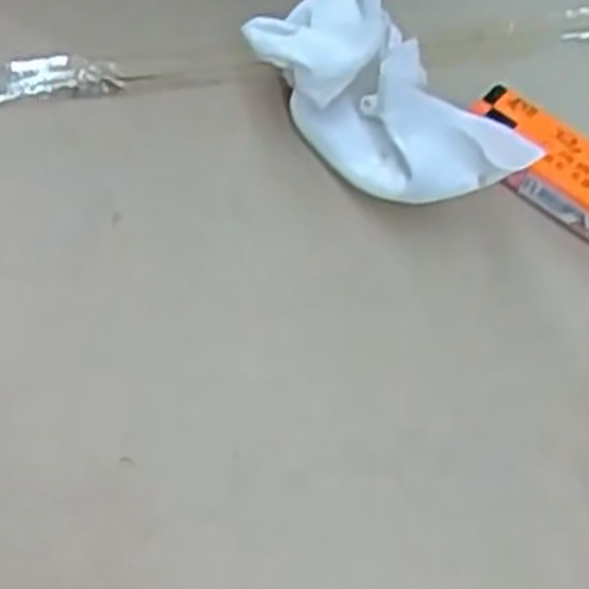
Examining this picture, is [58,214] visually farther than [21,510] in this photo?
Yes

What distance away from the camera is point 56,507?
255 millimetres

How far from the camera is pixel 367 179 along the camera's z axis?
0.967ft

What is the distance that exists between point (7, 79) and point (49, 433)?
0.109 meters

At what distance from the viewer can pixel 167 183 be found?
0.973 ft

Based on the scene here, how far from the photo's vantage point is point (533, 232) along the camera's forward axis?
301mm

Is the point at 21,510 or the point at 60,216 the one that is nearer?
the point at 21,510

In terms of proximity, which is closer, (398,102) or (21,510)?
(21,510)

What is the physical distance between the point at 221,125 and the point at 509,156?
0.268 feet

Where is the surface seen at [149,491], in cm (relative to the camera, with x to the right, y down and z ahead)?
(-3.4, 4.6, 25.7)

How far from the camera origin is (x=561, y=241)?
30.2 cm

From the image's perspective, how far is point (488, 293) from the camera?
0.289m

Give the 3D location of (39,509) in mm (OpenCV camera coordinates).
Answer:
(-59, 50, 254)

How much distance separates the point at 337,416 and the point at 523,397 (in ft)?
0.150

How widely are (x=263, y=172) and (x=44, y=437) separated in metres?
0.095

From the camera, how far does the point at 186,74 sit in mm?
320

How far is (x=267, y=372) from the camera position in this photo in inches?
10.82

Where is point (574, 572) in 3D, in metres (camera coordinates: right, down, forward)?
(0.062, 0.062, 0.260)

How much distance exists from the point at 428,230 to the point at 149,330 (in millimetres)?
78

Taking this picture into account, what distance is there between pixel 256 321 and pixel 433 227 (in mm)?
54

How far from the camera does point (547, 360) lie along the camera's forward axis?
283 millimetres
